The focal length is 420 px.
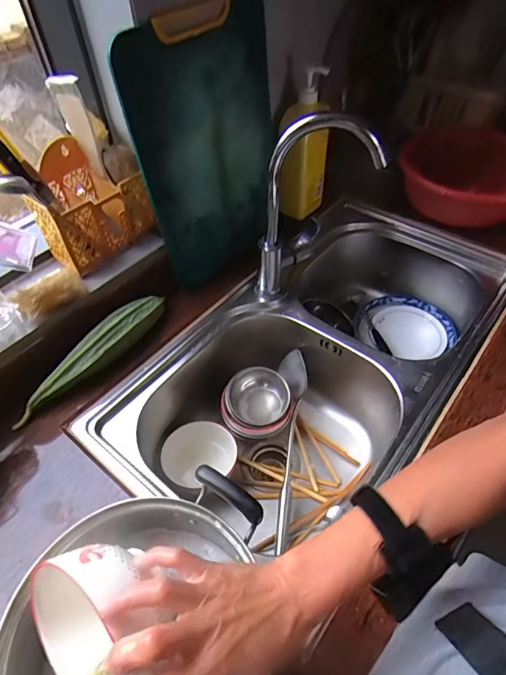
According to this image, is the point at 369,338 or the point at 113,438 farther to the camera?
the point at 369,338

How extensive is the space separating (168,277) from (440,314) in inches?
24.09

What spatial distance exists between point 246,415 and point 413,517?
0.470 meters

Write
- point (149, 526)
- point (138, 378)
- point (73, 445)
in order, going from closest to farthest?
1. point (149, 526)
2. point (73, 445)
3. point (138, 378)

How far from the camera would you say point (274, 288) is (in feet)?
2.601

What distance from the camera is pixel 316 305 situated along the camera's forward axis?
0.954 m

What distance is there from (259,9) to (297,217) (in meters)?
0.385

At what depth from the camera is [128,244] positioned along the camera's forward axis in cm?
74.8

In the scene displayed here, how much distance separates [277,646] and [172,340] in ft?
1.670

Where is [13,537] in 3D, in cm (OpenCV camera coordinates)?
(-29.4, 24.6, 51.8)

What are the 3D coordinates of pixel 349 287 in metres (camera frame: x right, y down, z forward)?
(0.236, -0.123, 1.037)

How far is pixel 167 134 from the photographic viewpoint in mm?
633

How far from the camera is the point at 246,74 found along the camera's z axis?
705 millimetres

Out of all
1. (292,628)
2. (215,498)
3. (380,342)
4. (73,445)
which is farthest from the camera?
(380,342)

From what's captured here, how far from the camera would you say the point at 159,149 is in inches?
24.56

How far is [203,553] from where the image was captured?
1.505ft

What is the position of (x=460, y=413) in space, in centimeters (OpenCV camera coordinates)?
(29.7, 10.8, 60.2)

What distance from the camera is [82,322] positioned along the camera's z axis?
681 millimetres

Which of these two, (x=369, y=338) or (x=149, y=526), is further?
(x=369, y=338)

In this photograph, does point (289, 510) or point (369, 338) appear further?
point (369, 338)

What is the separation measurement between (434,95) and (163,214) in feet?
2.568

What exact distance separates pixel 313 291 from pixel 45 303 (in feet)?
2.085

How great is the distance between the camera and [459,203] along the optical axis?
31.93 inches
